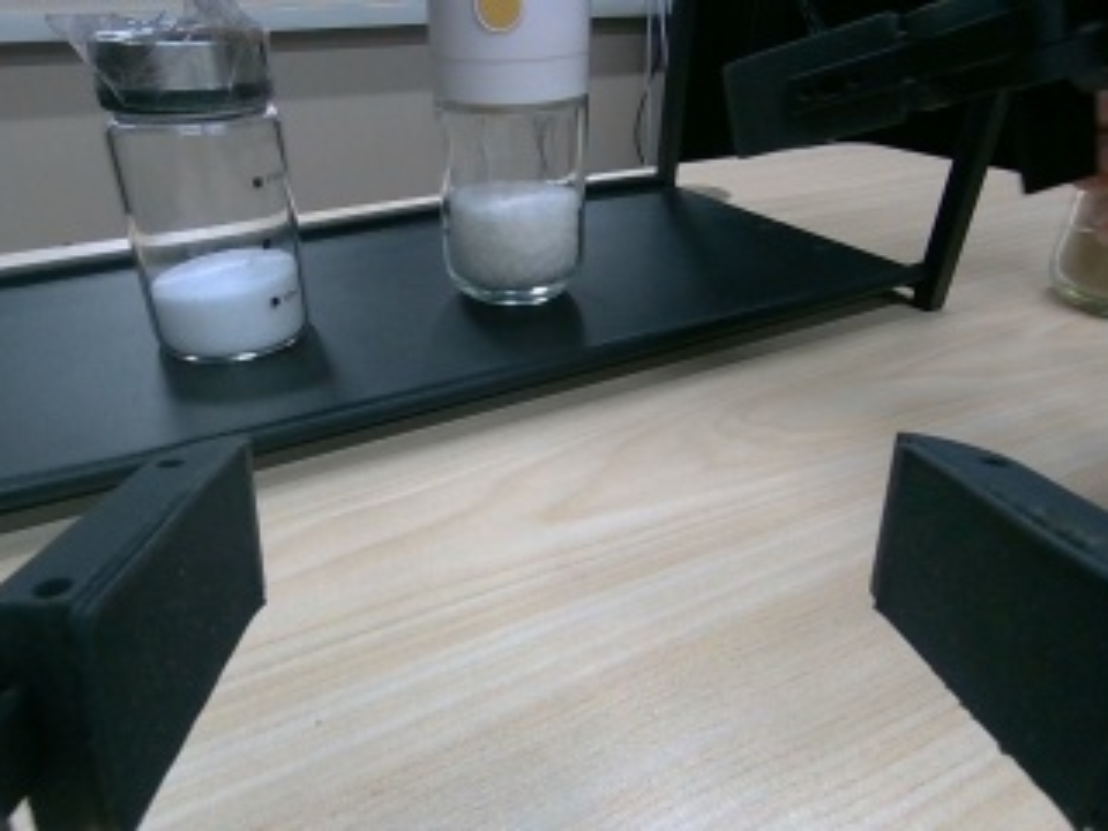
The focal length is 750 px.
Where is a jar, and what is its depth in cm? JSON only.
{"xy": [195, 147], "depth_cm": 23.5}
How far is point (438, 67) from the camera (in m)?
0.269
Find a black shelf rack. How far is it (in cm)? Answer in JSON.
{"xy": [60, 403], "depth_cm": 24.6}
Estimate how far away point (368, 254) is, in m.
0.372
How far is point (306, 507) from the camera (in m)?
0.215
